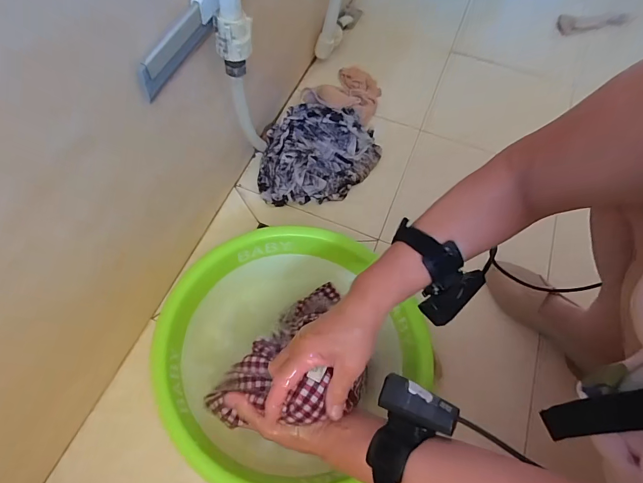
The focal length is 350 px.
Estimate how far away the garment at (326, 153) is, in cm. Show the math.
Opposite edges: (261, 157), (381, 156)
Real size ≈ 23.3 cm
Apparent size = sqrt((381 - 261)^2 + (157 - 156)^2) = 120 px
Depth = focal length * real size / apparent size = 350 * 23.3 / 120 = 68.0 cm
